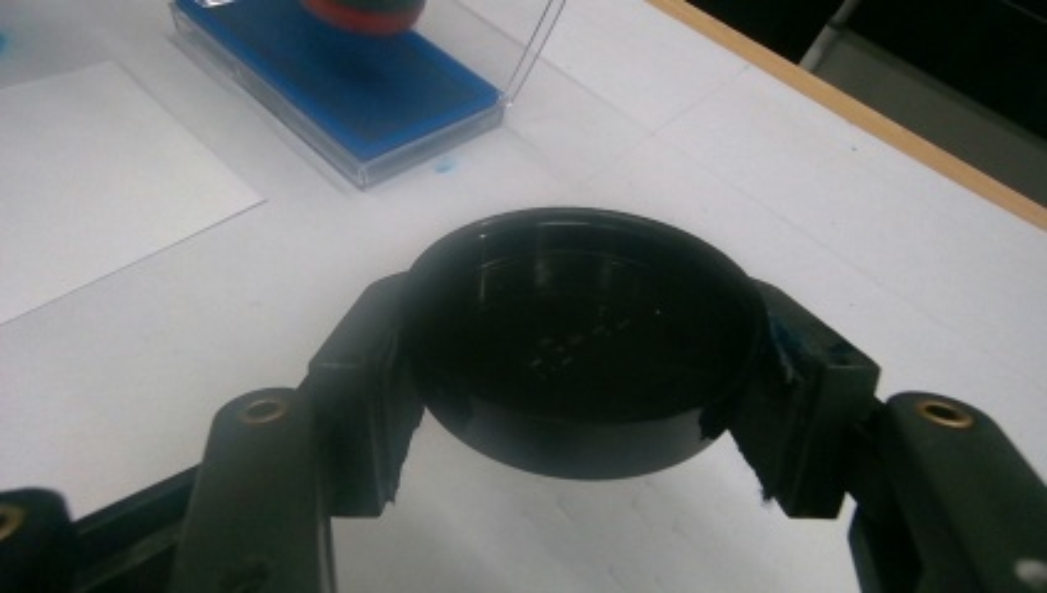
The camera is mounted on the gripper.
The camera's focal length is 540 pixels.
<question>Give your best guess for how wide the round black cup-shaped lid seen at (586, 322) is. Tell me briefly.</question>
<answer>The round black cup-shaped lid seen at (586, 322) has a width of 5.8 cm.</answer>
